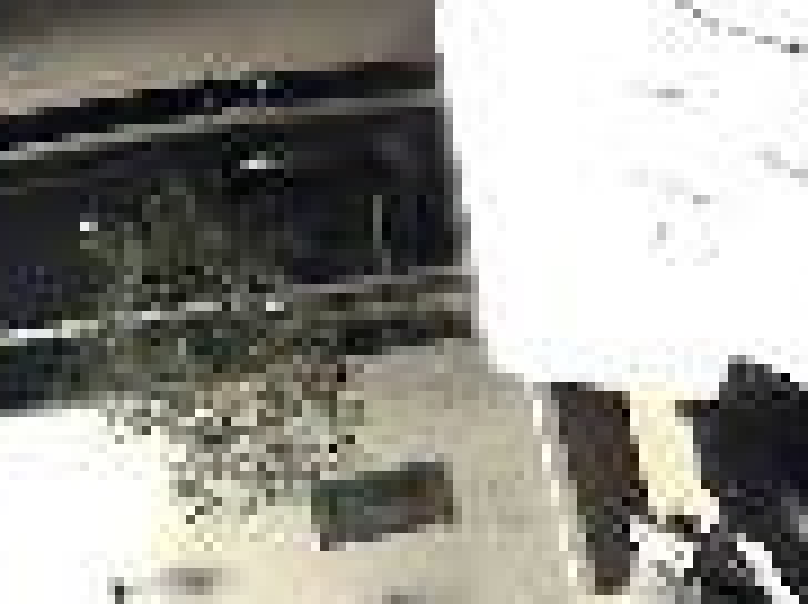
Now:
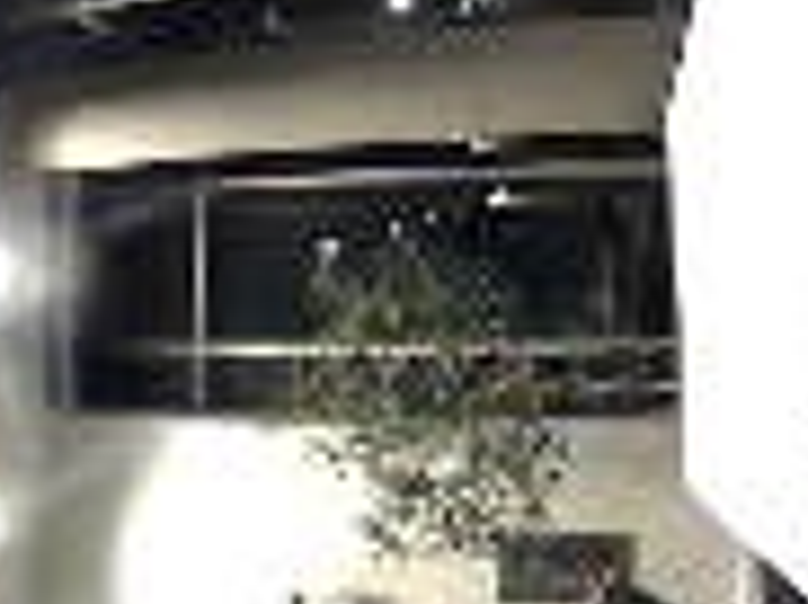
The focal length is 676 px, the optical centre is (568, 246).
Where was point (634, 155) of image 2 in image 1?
[391, 87]
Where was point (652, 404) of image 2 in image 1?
[437, 334]
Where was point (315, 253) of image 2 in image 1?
[77, 228]
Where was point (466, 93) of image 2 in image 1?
[216, 35]
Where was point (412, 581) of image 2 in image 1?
[233, 545]
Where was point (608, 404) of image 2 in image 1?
[397, 331]
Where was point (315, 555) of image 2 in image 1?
[128, 541]
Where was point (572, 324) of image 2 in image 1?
[350, 262]
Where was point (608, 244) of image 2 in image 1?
[374, 185]
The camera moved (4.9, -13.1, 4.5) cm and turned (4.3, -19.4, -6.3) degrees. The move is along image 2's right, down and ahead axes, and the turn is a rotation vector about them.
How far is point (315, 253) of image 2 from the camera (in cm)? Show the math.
Same point in image 1: (77, 228)
Lens distortion: too large to triangulate
Estimated depth: about 354.9 cm
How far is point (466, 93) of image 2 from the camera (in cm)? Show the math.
Same point in image 1: (216, 35)
Lens distortion: too large to triangulate
Estimated depth: about 301.5 cm
